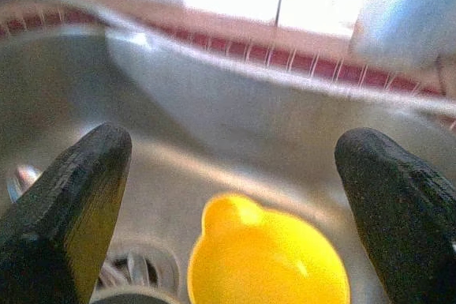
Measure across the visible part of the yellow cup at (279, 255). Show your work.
True span: about 10.7 cm
Endpoints: (191, 255), (338, 255)
Span in pixels = 338 - 191 = 147 px
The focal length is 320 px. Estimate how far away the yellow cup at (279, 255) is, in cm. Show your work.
Distance from the camera = focal length * true span / span in pixels = 320 * 10.7 / 147 = 23.3 cm
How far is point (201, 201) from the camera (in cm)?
32.8
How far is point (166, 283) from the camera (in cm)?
26.8
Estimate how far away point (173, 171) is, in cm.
35.3
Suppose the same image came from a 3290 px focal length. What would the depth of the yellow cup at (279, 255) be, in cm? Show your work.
Distance from the camera = focal length * true span / span in pixels = 3290 * 10.7 / 147 = 239.5 cm
